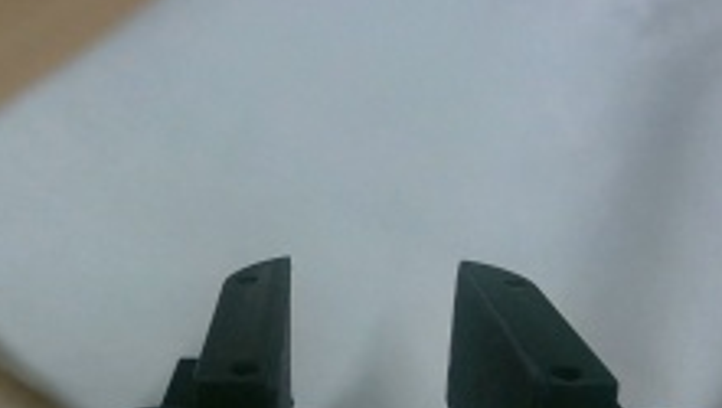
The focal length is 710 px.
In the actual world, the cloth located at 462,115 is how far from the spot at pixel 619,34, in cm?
7.4 cm

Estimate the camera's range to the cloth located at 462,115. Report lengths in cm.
20.5 cm

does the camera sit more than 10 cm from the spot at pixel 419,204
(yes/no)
Yes

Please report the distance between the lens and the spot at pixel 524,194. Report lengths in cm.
18.9 cm

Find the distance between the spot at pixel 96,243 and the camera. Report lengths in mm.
157 mm

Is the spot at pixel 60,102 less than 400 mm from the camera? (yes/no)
Yes

